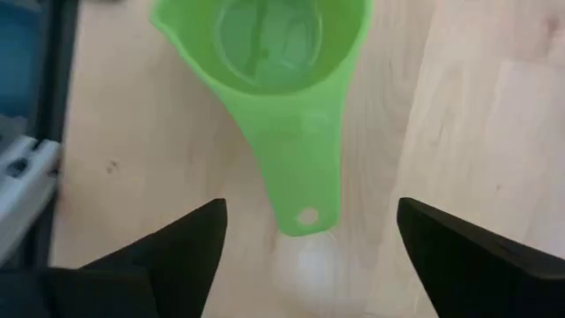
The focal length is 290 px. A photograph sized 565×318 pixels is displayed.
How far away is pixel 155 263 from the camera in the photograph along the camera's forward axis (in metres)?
0.060

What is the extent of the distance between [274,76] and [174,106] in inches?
2.17

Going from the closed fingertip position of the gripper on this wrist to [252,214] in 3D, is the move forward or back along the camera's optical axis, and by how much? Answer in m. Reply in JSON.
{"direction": "forward", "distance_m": 0.050}

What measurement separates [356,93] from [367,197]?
0.192 feet

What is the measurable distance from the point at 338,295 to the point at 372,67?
0.429 ft

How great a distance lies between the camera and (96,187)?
152mm

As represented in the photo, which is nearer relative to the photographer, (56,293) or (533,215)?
(56,293)

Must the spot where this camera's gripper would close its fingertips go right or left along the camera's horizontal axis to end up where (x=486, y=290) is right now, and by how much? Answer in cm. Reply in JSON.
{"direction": "right", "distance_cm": 3.6}

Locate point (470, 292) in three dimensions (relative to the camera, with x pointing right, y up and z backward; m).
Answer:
(0.046, -0.033, -0.070)

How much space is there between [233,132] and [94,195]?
81 mm

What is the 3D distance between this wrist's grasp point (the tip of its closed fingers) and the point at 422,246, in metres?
0.039

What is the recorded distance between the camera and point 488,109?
162 mm

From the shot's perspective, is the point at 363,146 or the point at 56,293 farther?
the point at 363,146

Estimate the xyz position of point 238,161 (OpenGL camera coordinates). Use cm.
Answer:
(-2.4, 0.0, -15.6)

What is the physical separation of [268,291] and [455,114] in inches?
5.74

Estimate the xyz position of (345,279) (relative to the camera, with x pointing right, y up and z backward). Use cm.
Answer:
(3.6, -6.9, -16.6)

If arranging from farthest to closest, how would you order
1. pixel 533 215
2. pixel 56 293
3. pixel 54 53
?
1. pixel 533 215
2. pixel 54 53
3. pixel 56 293

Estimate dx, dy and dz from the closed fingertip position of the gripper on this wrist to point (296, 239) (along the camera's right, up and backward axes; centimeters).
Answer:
(-0.3, -2.6, -5.3)

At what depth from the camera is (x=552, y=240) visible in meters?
0.173

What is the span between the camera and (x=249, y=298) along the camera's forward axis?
0.164 meters

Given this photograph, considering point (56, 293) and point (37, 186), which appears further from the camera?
point (37, 186)

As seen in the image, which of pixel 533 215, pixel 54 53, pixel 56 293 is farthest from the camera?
pixel 533 215

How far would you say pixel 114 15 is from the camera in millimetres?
145

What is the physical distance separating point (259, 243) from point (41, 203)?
116 mm

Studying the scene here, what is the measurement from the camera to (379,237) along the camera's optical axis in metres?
0.165

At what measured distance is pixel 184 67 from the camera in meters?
0.149

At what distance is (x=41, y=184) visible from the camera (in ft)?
0.487
